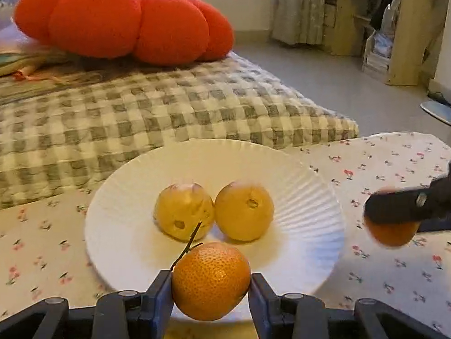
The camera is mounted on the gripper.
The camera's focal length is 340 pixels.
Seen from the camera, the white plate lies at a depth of 25.9 cm.
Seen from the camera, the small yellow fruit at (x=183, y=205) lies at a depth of 27.2 cm.
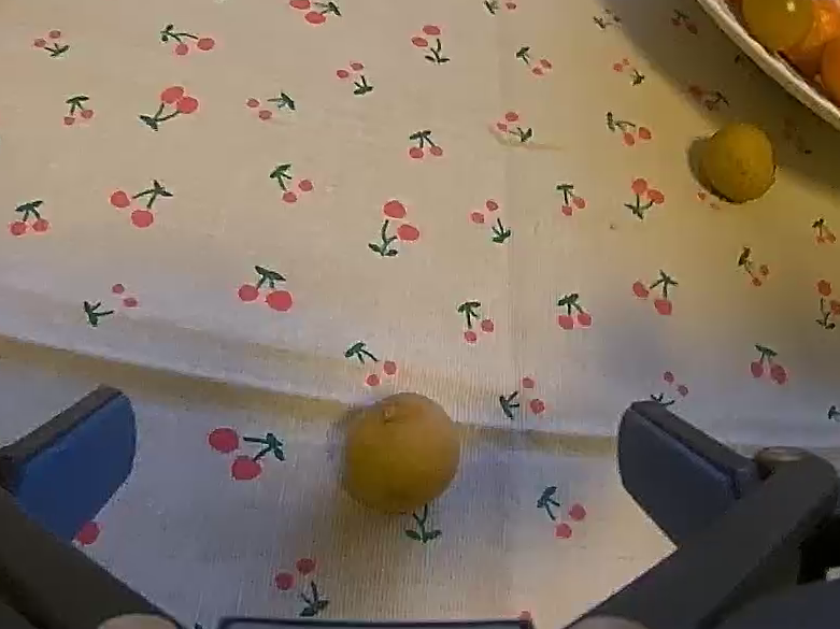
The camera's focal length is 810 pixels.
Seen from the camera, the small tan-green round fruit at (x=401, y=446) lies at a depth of 16.9 cm.
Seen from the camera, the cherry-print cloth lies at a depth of 24.5 cm.
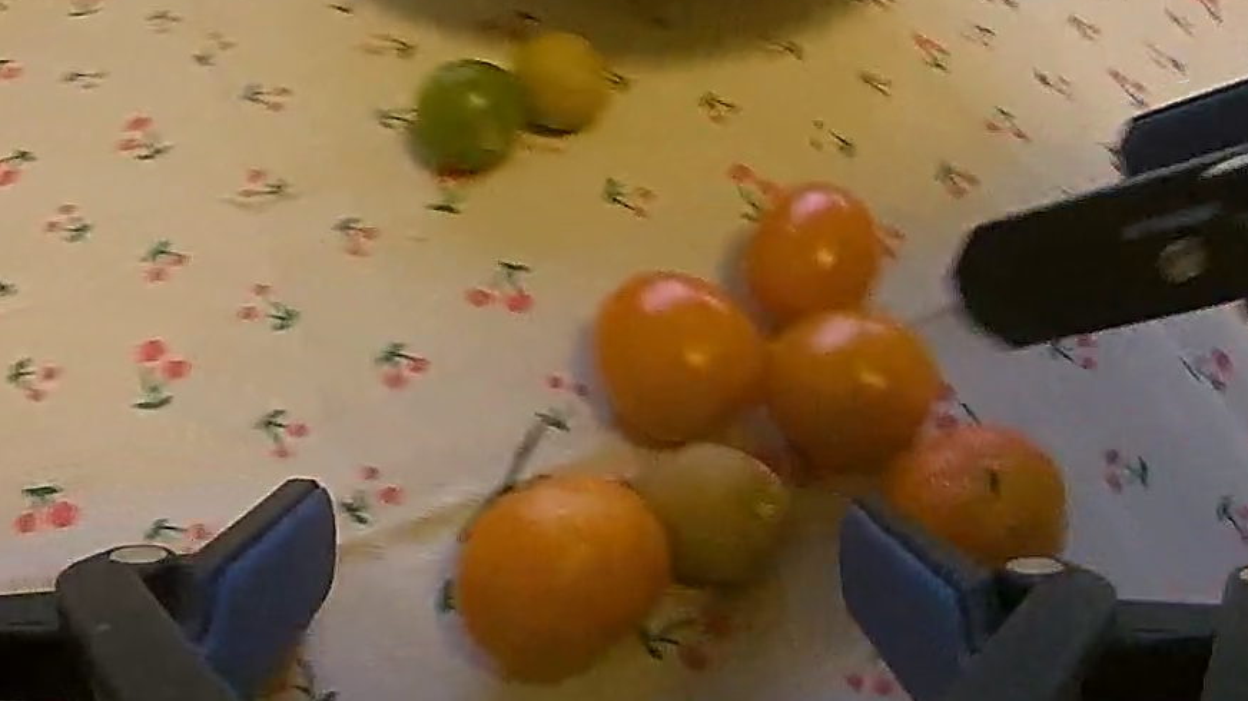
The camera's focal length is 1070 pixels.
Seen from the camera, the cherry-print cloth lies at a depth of 25.2 cm.
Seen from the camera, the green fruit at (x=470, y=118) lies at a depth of 26.1 cm.
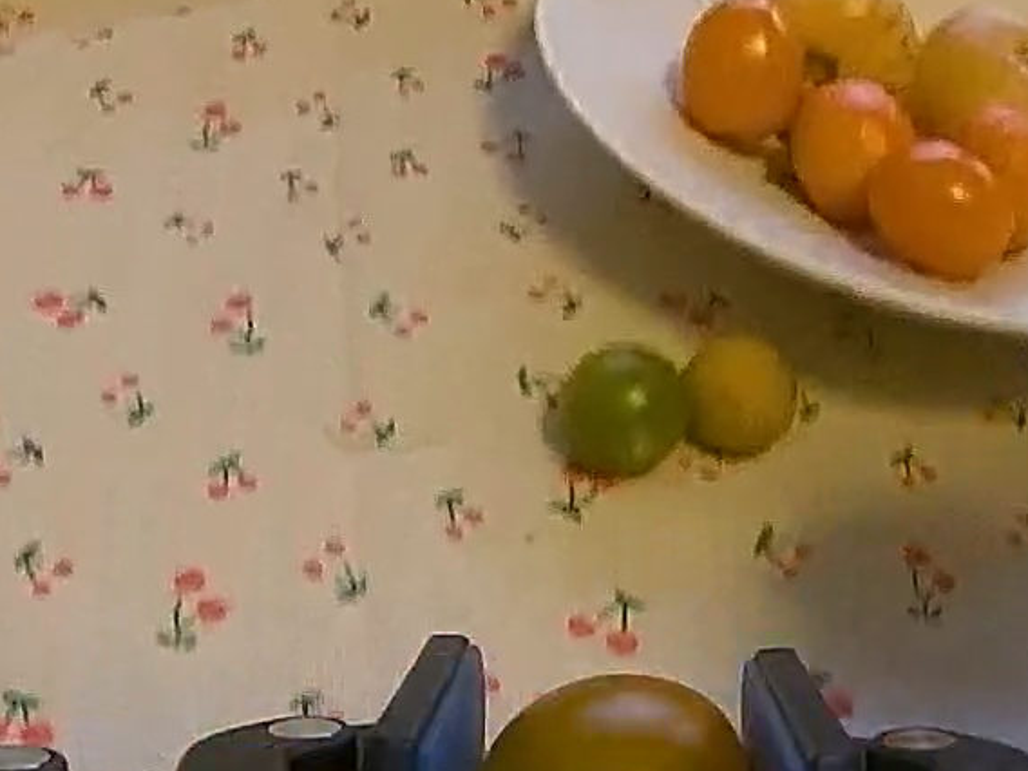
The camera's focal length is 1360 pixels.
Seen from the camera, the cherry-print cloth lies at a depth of 29.2 cm.
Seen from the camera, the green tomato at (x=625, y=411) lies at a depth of 28.3 cm.
